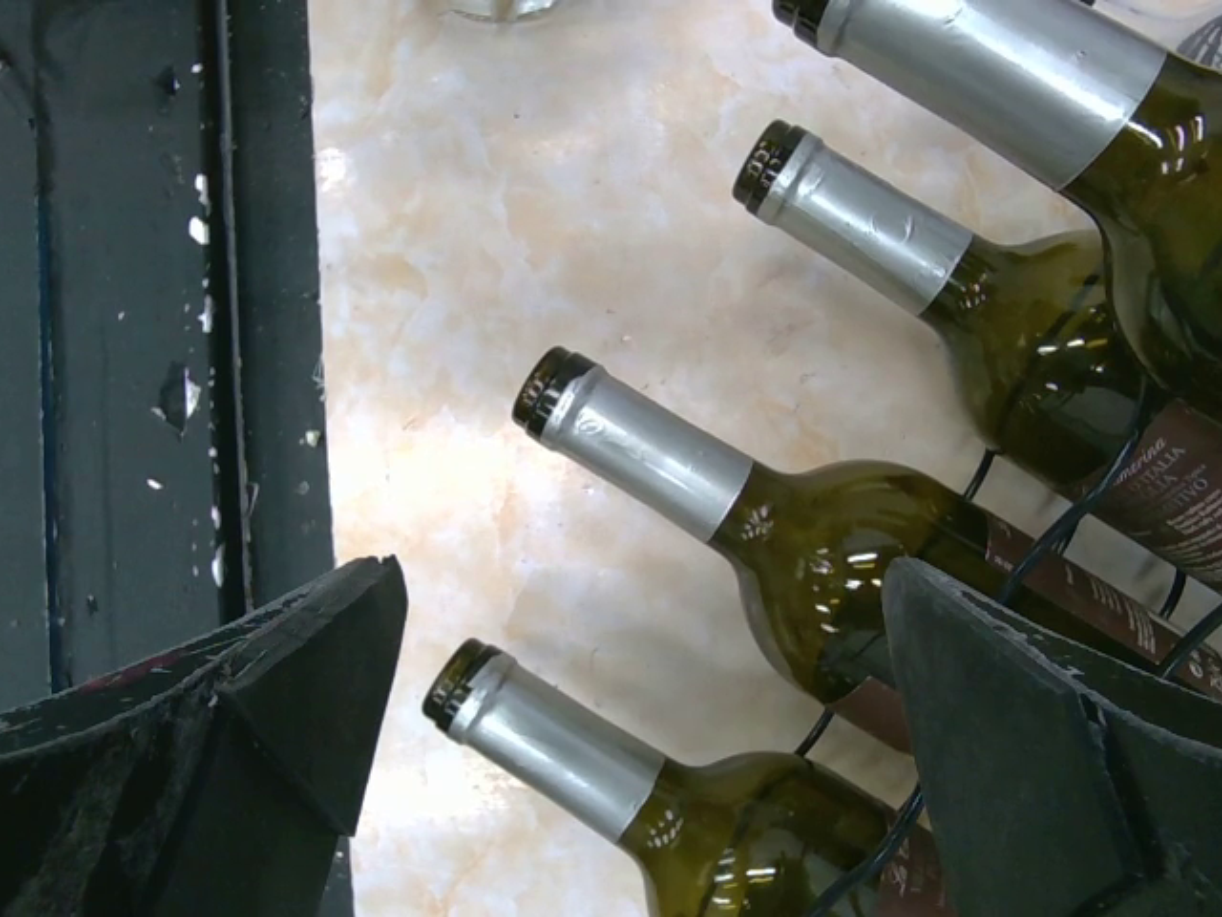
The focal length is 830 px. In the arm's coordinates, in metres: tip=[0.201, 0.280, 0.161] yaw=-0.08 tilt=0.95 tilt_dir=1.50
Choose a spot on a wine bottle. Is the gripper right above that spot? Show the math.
Wine bottle: pixel (743, 830)
Where the gripper would land: (643, 556)
Offset right in the picture ≈ 0.030 m
Offset up in the picture ≈ -0.075 m
Picture right, in the arm's axes = (cos(yaw), sin(yaw)) = (cos(-0.08), sin(-0.08)) = (0.997, -0.080)
Picture up, in the arm's axes = (-sin(yaw), cos(yaw)) = (0.080, 0.997)
Move = offset right × picture right + offset up × picture up = 0.030 × (0.997, -0.080) + (-0.075) × (0.080, 0.997) = (0.024, -0.077) m
Target = tip + move = (0.201, 0.280) + (0.024, -0.077) = (0.225, 0.203) m
Distance to move = √(0.024² + (-0.077)²) = 0.081 m
Lined up (within 0.02 m)? 0.081 ≥ 0.02, so no
